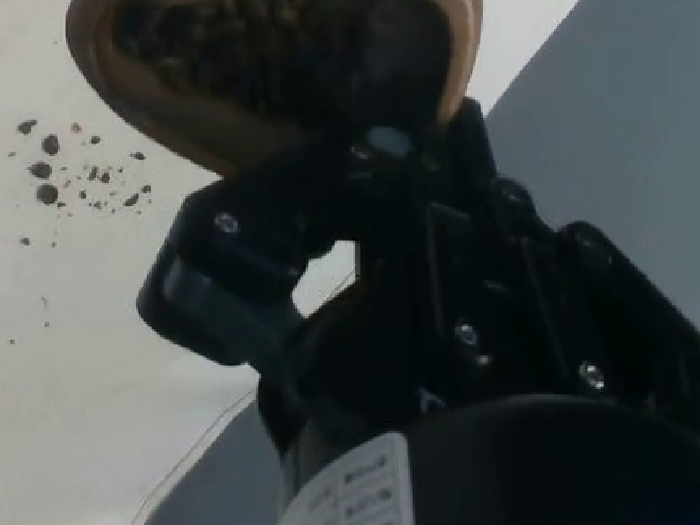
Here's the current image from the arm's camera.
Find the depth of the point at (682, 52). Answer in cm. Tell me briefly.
In this image, the depth of the point at (682, 52) is roughly 129.6 centimetres.
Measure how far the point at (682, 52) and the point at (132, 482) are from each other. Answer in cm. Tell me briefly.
The distance separating the point at (682, 52) and the point at (132, 482) is roughly 91.7 centimetres.
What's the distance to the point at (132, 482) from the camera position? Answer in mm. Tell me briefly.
The z-distance from the camera to the point at (132, 482) is 747 millimetres.
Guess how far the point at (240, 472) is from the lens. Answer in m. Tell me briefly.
The point at (240, 472) has a depth from the camera of 1.561 metres.
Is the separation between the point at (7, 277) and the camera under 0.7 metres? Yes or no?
Yes.
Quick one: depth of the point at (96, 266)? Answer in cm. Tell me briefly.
The distance from the camera to the point at (96, 266) is 52.9 centimetres.
